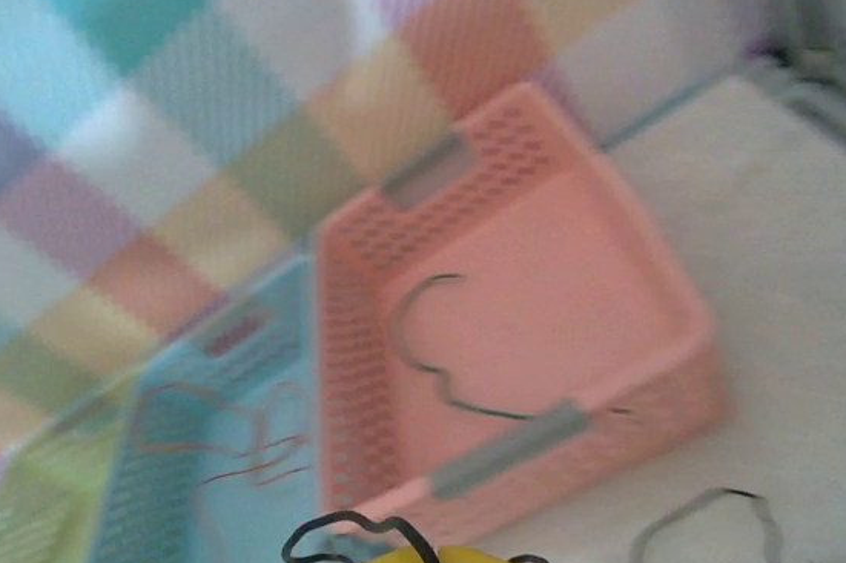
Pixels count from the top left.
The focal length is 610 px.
1. Compared with the spot now at the image centre, does the pink basket at <576, 327> slip out of the picture later or earlier when the camera turns left?
earlier
2. Taking x to grow rightward, would the offset dx = x_object - x_centre for the blue basket at <197, 525> be negative or positive?
negative
